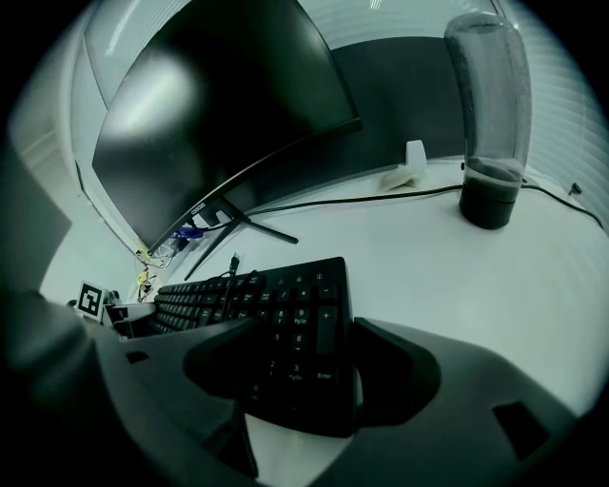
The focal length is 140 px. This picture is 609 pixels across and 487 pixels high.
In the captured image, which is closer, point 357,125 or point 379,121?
point 357,125

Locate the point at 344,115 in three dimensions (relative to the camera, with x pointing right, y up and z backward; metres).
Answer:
(0.051, 0.172, -0.148)

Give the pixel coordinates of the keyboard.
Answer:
(276,323)

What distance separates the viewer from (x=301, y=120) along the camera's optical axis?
0.15 meters

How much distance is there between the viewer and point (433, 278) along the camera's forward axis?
4.10 inches

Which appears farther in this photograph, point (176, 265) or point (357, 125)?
point (176, 265)

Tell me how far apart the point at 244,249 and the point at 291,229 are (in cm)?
10.3

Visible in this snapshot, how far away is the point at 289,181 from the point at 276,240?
0.15 meters

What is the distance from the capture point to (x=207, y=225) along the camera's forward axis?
47.3cm

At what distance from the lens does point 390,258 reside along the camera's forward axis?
0.14 metres

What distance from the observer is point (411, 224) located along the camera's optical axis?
150mm

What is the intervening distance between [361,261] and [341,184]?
20.4cm

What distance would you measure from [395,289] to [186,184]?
0.35m

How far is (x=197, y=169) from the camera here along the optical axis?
0.19 metres

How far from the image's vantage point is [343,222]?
20.4cm

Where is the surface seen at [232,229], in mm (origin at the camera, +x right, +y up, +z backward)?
(-185, 40, -339)

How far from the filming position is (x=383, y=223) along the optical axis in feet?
0.56

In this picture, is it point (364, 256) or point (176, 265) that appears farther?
point (176, 265)
